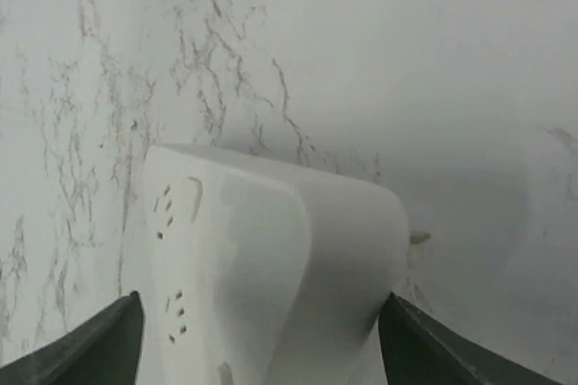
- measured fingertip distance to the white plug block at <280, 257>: 0.9 in
